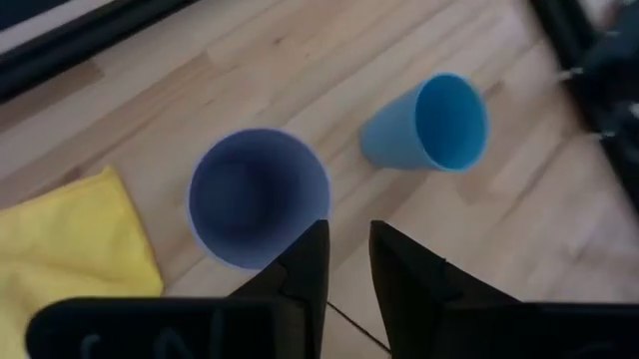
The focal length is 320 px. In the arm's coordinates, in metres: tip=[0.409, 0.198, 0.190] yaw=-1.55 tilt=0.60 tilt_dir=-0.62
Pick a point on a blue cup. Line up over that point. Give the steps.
Blue cup: pixel (404, 140)
Going straight down, the gripper lands at: (252, 227)
Error right in the image ≈ 0.102 m
Error up in the image ≈ 0.070 m
Image right, in the arm's axes = (cos(yaw), sin(yaw)) = (cos(-1.55), sin(-1.55)) = (0.021, -1.000)
Image up, in the arm's axes = (-sin(yaw), cos(yaw)) = (1.000, 0.021)
Move = error right × image right + error up × image up = 0.102 × (0.021, -1.000) + 0.070 × (1.000, 0.021) = (0.072, -0.101) m
New position = tip + move = (0.409, 0.198) + (0.072, -0.101) = (0.481, 0.097) m
Length of the move = √(0.072² + (-0.101)²) = 0.124 m
Already lined up (within 0.02 m)? 0.124 ≥ 0.02, so no
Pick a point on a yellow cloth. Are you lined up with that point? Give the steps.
Yellow cloth: pixel (76, 253)
Going straight down, the gripper lands at: (252, 227)
Error right in the image ≈ -0.130 m
Error up in the image ≈ -0.018 m
Image right, in the arm's axes = (cos(yaw), sin(yaw)) = (cos(-1.55), sin(-1.55)) = (0.021, -1.000)
Image up, in the arm's axes = (-sin(yaw), cos(yaw)) = (1.000, 0.021)
Move = error right × image right + error up × image up = -0.130 × (0.021, -1.000) + (-0.018) × (1.000, 0.021) = (-0.021, 0.130) m
New position = tip + move = (0.409, 0.198) + (-0.021, 0.130) = (0.388, 0.328) m
Length of the move = √((-0.021)² + 0.130²) = 0.132 m
Lined up (within 0.02 m)? 0.132 ≥ 0.02, so no
